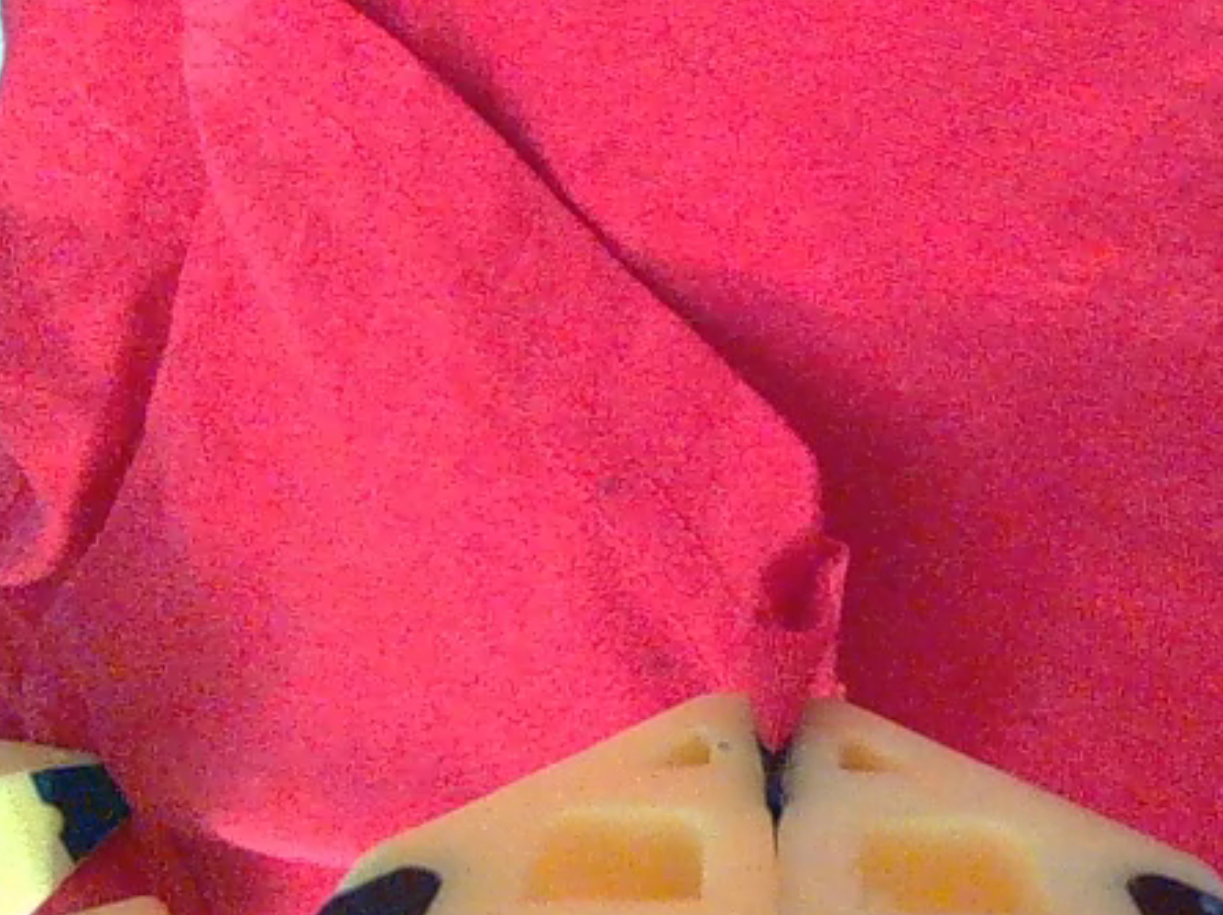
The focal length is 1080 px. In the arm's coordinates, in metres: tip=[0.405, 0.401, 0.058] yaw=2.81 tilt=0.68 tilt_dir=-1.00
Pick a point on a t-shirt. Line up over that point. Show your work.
T-shirt: at (971, 223)
Going straight down, the gripper lands at: (946, 646)
Offset right in the image ≈ 0.002 m
Offset up in the image ≈ 0.048 m
Image right, in the arm's axes = (cos(yaw), sin(yaw)) = (cos(2.81), sin(2.81)) = (-0.946, 0.326)
Image up, in the arm's axes = (-sin(yaw), cos(yaw)) = (-0.326, -0.946)
Move = offset right × image right + offset up × image up = 0.002 × (-0.946, 0.326) + 0.048 × (-0.326, -0.946) = (-0.018, -0.045) m
Target = tip + move = (0.405, 0.401) + (-0.018, -0.045) = (0.387, 0.356) m
Length of the move = √((-0.018)² + (-0.045)²) = 0.048 m
Lined up already (within 0.02 m)? 0.048 ≥ 0.02, so no
